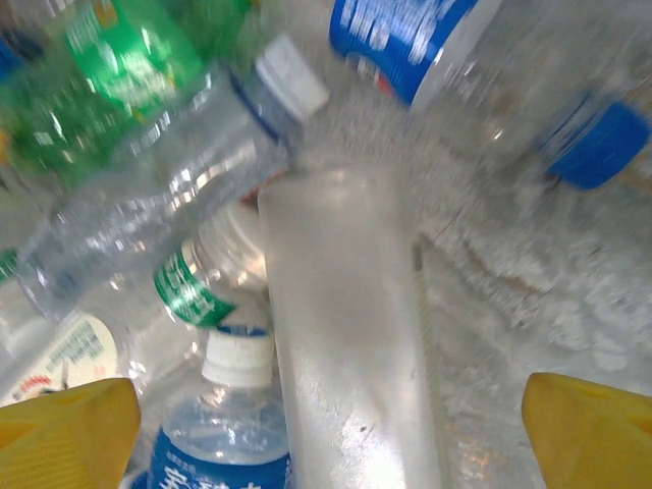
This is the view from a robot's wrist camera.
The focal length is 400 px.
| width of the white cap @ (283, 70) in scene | 1.8 centimeters. |
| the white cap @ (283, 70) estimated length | 3.3 centimeters. |
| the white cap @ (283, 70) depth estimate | 16.0 centimeters. |
